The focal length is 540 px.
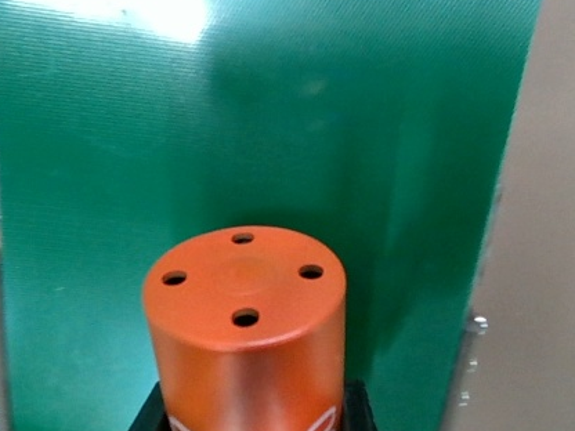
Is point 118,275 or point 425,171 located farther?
point 118,275

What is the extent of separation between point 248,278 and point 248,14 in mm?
69

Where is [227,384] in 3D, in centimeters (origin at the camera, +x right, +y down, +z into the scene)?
(-1.2, 3.4, 11.0)

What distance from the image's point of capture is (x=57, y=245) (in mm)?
167

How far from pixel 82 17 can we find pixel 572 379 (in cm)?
24.9

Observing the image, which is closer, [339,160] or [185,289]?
[185,289]

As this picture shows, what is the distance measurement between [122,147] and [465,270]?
10.6 centimetres

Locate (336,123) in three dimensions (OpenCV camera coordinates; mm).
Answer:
(14, -25, 147)

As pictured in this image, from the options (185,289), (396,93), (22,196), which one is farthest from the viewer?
(22,196)

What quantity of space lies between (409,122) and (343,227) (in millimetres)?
35

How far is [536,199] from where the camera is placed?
0.722 ft

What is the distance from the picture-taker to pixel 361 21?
0.138 metres

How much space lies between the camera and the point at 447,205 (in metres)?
0.151

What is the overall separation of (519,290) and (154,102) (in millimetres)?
175

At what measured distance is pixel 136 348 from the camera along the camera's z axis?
6.97 inches

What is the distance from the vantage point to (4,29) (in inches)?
5.80

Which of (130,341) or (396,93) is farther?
(130,341)

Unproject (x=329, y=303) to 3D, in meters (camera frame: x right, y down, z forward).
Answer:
(0.009, 0.019, 0.115)

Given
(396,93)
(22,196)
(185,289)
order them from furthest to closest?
(22,196)
(396,93)
(185,289)

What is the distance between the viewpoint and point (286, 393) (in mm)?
112

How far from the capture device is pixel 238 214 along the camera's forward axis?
0.158 m

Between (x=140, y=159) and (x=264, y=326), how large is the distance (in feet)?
0.236

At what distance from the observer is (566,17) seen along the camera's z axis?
197 mm
